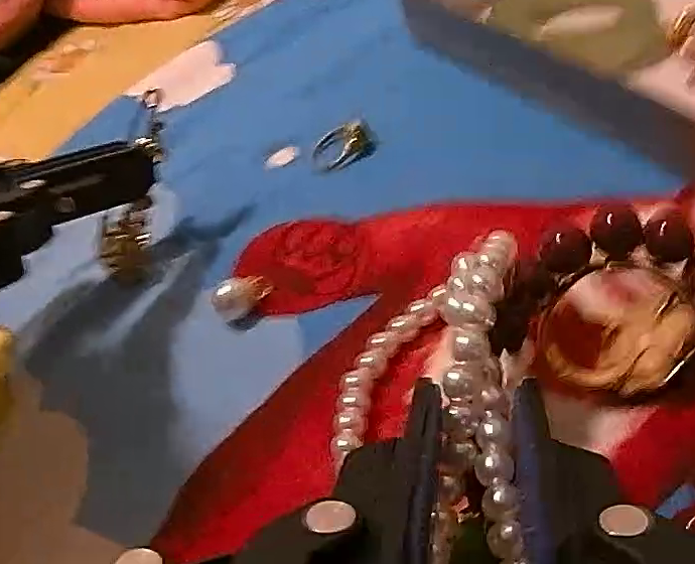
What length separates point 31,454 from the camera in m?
0.197

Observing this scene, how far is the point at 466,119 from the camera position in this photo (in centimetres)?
23.8

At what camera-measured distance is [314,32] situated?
33.8 cm

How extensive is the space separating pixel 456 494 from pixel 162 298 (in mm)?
148

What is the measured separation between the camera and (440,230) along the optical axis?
201 mm

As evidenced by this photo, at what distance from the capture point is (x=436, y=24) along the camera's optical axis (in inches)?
10.31

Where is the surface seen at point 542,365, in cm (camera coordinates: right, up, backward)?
(4.9, -2.2, -15.3)

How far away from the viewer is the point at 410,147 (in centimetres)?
23.7

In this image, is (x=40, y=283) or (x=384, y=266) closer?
(x=384, y=266)

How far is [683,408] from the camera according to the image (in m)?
0.132

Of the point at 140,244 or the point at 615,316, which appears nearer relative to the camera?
the point at 615,316

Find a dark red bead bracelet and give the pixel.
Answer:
(614, 229)

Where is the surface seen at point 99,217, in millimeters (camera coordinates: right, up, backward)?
(-119, 29, -277)

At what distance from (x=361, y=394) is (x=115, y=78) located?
0.894 m

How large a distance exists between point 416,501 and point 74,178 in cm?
16.8

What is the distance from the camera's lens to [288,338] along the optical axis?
19.2 centimetres

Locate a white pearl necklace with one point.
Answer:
[473, 319]

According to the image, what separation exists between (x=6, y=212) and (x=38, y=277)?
10.8 centimetres

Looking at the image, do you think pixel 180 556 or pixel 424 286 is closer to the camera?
pixel 180 556
